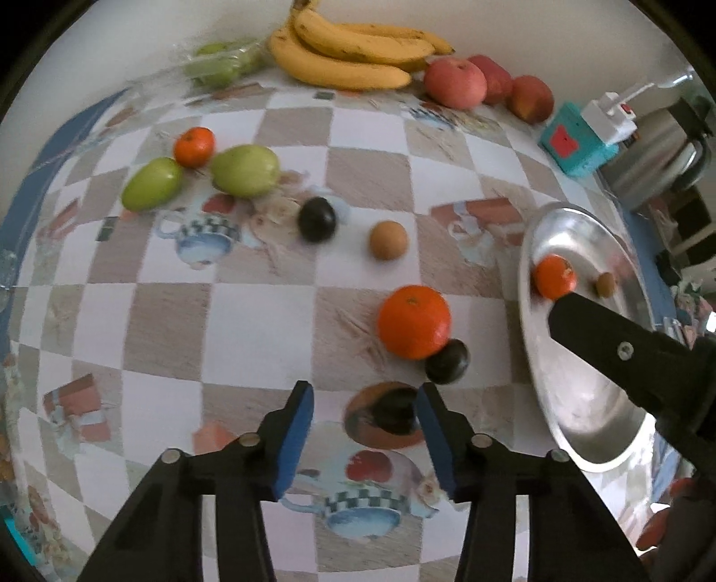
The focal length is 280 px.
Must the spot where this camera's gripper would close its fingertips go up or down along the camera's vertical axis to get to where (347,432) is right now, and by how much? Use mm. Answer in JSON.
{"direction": "down", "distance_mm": 31}

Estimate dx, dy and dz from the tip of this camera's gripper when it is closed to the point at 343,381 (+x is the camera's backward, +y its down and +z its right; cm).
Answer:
(-2.3, 0.3, -1.0)

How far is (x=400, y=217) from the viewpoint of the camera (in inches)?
7.39

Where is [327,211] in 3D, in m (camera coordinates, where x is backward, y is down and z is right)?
(-0.156, -0.062, -0.021)

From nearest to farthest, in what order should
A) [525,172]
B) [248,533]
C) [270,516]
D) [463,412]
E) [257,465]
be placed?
[248,533] < [257,465] < [270,516] < [463,412] < [525,172]

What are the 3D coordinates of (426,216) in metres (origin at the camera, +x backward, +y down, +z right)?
(-0.191, -0.073, 0.047)

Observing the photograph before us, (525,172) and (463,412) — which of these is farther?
(525,172)

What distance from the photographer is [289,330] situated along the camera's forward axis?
0.157m

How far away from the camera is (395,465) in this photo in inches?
5.65

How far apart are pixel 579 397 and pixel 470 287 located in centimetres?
14.1

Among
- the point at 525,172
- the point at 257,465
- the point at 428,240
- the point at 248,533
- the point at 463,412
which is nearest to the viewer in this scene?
the point at 248,533

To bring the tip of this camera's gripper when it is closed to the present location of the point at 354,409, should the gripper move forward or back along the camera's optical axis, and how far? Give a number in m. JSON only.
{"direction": "forward", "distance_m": 0.020}

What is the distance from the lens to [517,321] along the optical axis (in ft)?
0.595

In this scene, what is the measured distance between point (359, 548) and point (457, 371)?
0.126m

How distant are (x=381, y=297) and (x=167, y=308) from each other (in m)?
0.142

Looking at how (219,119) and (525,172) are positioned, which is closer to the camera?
(219,119)

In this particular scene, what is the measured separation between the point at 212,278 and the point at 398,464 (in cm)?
16.2

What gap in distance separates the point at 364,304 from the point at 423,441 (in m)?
0.091

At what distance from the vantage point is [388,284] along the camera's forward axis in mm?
173

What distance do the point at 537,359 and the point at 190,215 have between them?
254mm

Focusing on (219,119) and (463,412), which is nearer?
(463,412)

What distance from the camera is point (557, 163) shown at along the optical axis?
25.7 centimetres

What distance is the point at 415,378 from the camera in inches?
6.31

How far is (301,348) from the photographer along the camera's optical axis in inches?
6.10

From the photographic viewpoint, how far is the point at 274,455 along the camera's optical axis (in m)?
0.071

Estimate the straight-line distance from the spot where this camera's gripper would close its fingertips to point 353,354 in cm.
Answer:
3.1

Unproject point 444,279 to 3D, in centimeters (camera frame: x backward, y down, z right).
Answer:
(-18.0, -2.4, 5.6)
